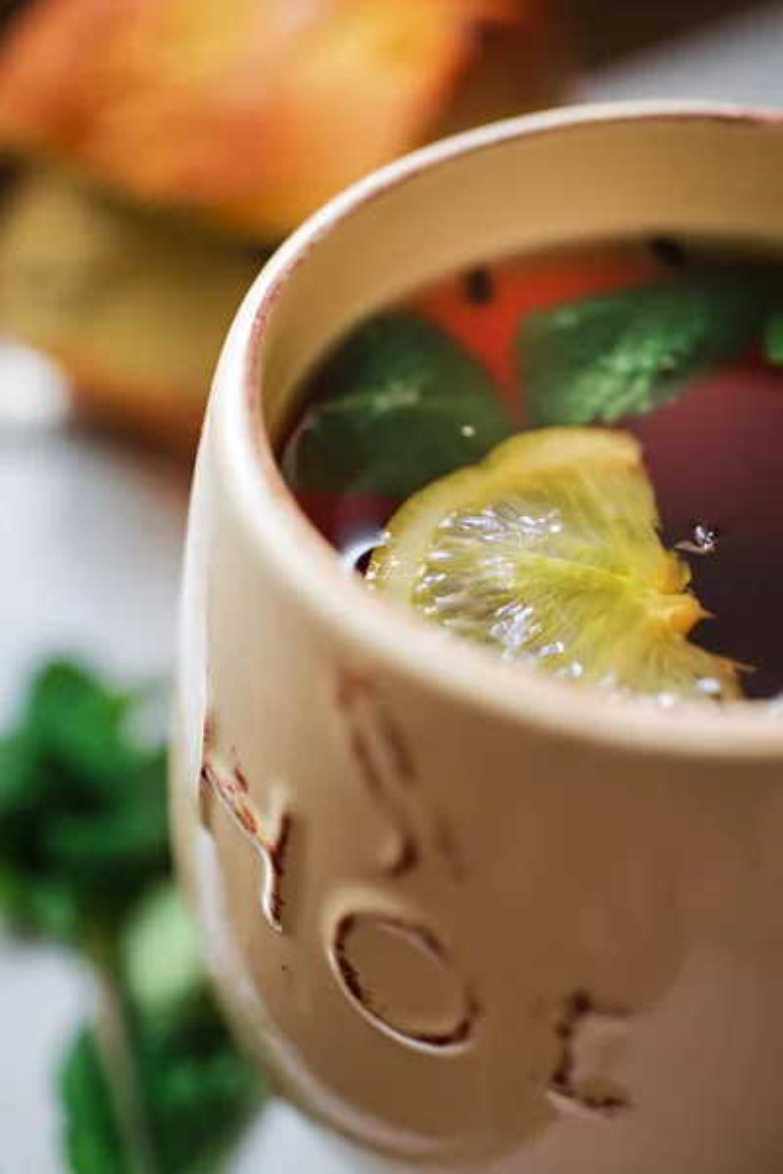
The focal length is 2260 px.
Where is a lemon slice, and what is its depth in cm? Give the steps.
Position in the image: (556, 566)
Endpoints: (415, 496), (736, 668)
Size in the image = √((736 - 415)² + (668 - 496)²) = 364 px
Real size ≈ 3.4 cm
Distance from the camera = focal length × real size / size in the image = 2260 × 3.4 / 364 = 21.1 cm
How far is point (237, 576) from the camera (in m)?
0.190
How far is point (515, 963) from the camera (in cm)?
18.6
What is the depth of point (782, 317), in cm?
24.8
